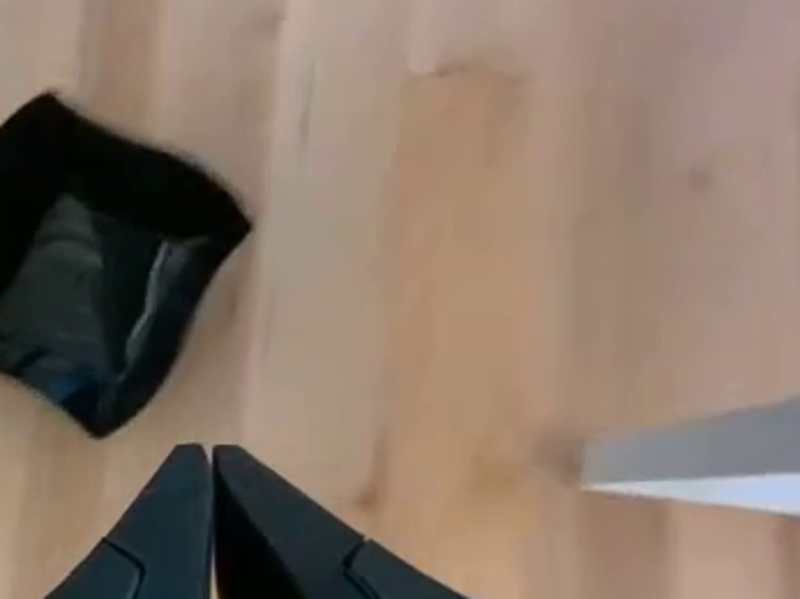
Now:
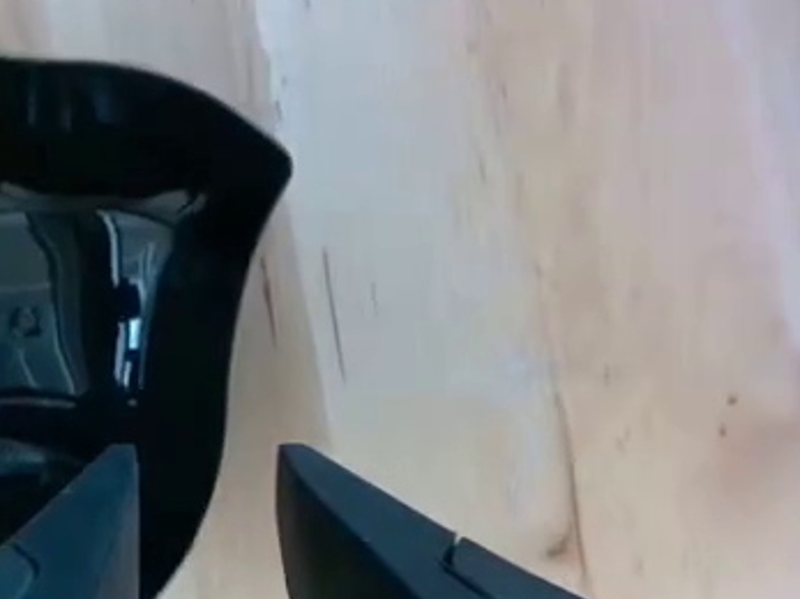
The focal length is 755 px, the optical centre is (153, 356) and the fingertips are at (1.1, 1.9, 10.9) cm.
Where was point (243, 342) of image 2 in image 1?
[202, 325]
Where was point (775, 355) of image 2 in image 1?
[518, 424]
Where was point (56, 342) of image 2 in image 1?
[98, 301]
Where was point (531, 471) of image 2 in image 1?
[360, 451]
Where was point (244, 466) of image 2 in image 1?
[186, 390]
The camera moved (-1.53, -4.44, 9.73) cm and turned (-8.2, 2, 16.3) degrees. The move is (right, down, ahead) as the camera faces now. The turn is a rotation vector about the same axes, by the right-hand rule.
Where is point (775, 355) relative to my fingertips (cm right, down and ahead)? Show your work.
In image 1: (518, 424)
Lens distortion: small
Corrected for the turn = (518, 424) rotated by (8.2, -2, -16.3) degrees = (478, 216)
Parallax in x = 478 - 775 = -297 px
Pixels from centre = 478 - 153 = 325 px
Depth = (focal length × move right - pixels from centre × move ahead) / parallax = (755 × (-1.53) - 325 × 9.73) / (-297) = (-1155.15 - 3162.25) / (-297) = -4317.4 / (-297) = 14.5 cm
Right of the camera ≈ 12.2 cm
Down from the camera ≈ 0.0 cm
From the fingertips = (right, down, depth) - fingertips = (12.2, 0.0, 14.5) - (1.1, 1.9, 10.9) = (11.1, -1.9, 3.6) cm
Between the fingers? no
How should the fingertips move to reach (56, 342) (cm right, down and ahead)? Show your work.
In image 1: (98, 301)
Lens distortion: small
Corrected for the turn = (98, 301) rotated by (8.2, -2, -16.3) degrees = (41, 214)
Parallax in y = 214 - 342 = -128 px
Pixels from centre = 214 - 356 = -142 px
Depth = (focal length × move down - pixels from centre × move ahead) / parallax = (755 × (-4.44) - (-142) × 9.73) / (-128) = (-3352.2 - (-1381.66)) / (-128) = -1970.54 / (-128) = 15.4 cm
Right of the camera = (x - centre x) × depth / focal length = (56 - 153) × 15.4 / 755 = -2.0 cm
Down from the camera = (y - centre y) × depth / focal length = (342 - 356) × 15.4 / 755 = -0.3 cm
From the fingertips = (right, down, depth) - fingertips = (-2.0, -0.3, 15.4) - (1.1, 1.9, 10.9) = (-3.1, -2.2, 4.5) cm
Between the fingers? no
